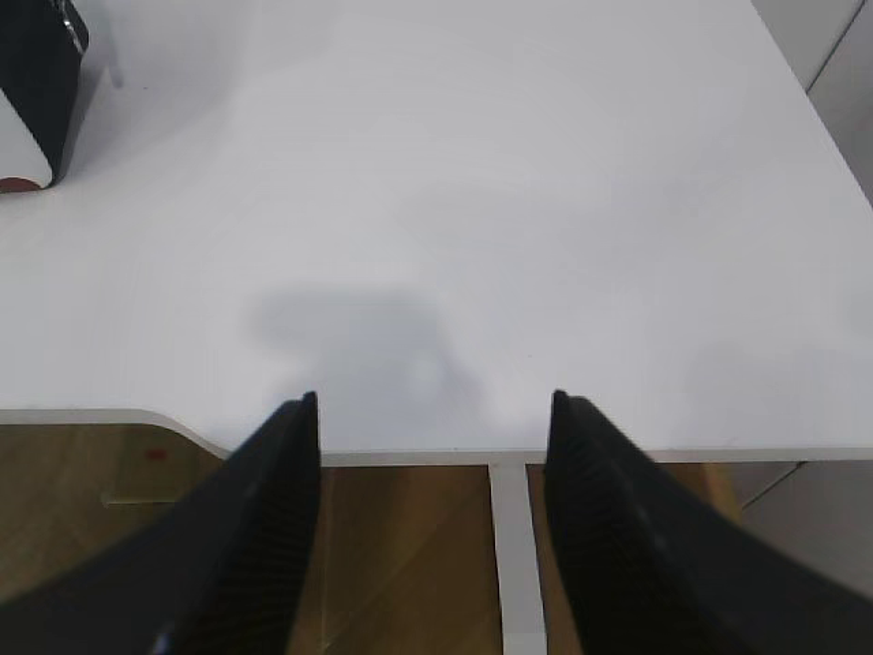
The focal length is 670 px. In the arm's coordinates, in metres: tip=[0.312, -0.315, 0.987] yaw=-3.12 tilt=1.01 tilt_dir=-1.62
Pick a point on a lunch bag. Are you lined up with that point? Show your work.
Lunch bag: at (34, 82)
Spot straight below the gripper: (376, 613)
Error right in the image ~ -0.196 m
Error up in the image ~ 0.266 m
Image right, in the arm's axes = (cos(yaw), sin(yaw)) = (cos(-3.12), sin(-3.12)) = (-1.000, -0.022)
Image up, in the arm's axes = (-sin(yaw), cos(yaw)) = (0.022, -1.000)
Move = error right * image right + error up * image up = -0.196 * (-1.000, -0.022) + 0.266 * (0.022, -1.000) = (0.202, -0.262) m
Target = tip + move = (0.312, -0.315) + (0.202, -0.262) = (0.514, -0.577) m
Distance to move = sqrt(0.202**2 + (-0.262)**2) = 0.331 m
Lined up (within 0.02 m)? 0.331 >= 0.02, so no
